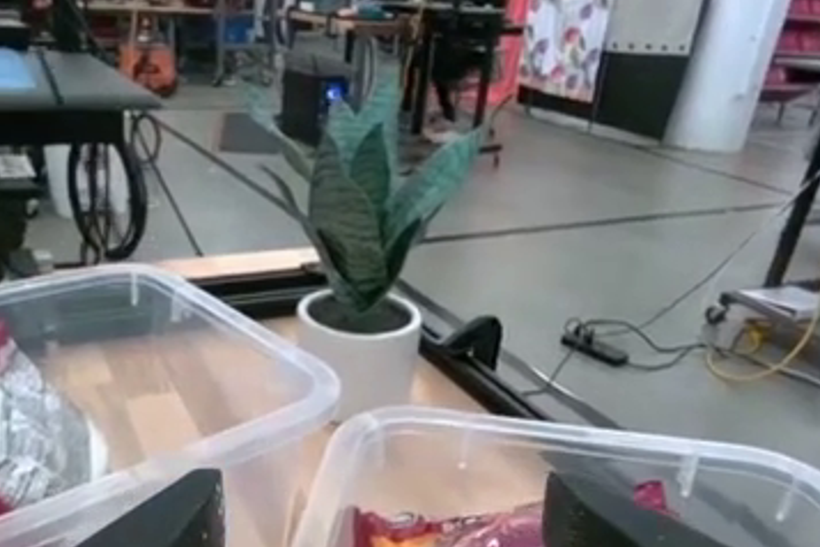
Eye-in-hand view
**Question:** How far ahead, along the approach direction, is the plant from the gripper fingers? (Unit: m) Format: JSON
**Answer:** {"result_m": 0.418}

